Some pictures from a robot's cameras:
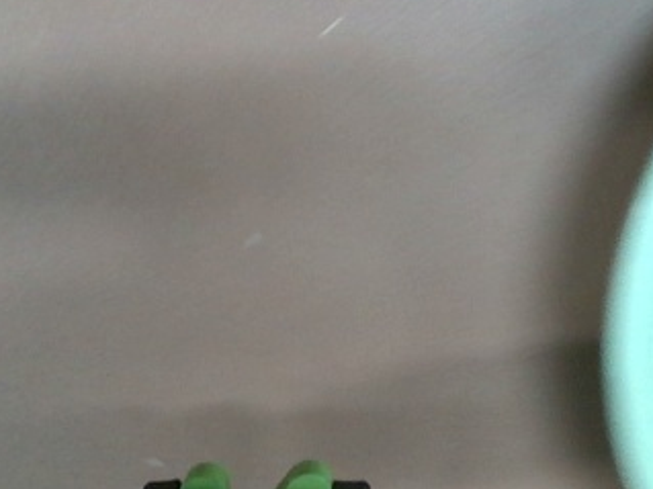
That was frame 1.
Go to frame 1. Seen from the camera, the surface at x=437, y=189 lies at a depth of 18.4 centimetres.
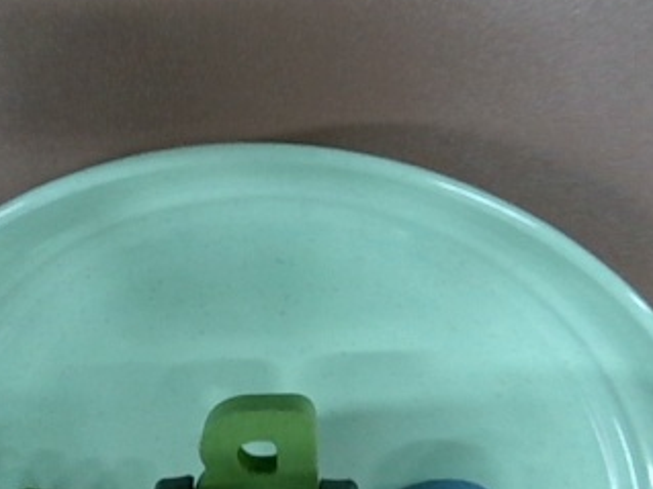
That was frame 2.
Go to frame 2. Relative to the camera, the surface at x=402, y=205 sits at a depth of 15.2 centimetres.
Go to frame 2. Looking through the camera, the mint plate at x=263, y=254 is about 16.6 centimetres away.
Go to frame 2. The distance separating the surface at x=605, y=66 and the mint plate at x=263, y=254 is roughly 7.8 centimetres.
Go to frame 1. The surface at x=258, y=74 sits 17.8 centimetres from the camera.
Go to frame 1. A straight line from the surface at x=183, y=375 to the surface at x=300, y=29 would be 8.8 centimetres long.
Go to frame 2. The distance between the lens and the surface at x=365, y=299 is 16.8 centimetres.
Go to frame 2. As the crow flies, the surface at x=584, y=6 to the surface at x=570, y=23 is 0.4 centimetres.
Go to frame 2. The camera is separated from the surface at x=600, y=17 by 15.4 centimetres.
